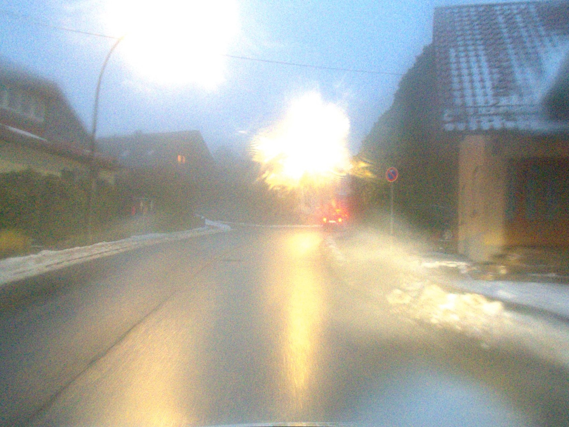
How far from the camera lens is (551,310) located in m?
8.52

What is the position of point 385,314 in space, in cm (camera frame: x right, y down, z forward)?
(154, 146, 874)

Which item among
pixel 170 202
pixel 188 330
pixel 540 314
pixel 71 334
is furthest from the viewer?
pixel 170 202

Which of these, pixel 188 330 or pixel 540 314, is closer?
pixel 188 330

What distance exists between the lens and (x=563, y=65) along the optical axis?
13.5m

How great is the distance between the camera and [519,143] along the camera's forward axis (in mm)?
13476

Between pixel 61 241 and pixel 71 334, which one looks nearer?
pixel 71 334

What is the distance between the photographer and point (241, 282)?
12.1 m

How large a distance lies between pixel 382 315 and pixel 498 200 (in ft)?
20.5

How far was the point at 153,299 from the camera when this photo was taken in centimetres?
959

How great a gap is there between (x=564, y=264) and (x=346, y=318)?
6272 millimetres

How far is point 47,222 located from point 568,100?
47.8 feet

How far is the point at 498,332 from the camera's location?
699cm

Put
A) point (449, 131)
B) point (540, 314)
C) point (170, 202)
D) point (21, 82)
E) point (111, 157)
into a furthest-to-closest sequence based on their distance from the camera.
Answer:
point (170, 202), point (111, 157), point (21, 82), point (449, 131), point (540, 314)

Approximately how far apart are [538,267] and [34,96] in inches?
730

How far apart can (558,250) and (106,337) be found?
32.0ft

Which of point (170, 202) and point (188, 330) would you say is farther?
point (170, 202)

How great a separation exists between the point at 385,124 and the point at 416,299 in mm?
19902

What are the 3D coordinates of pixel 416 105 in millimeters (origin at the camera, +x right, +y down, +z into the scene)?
(6362, -4972, 27644)

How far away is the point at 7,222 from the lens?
579 inches

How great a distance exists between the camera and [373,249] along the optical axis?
20.1 metres

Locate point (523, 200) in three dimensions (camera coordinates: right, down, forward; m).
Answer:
(5.64, -0.28, 13.51)

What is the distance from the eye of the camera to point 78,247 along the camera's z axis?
18.9 meters
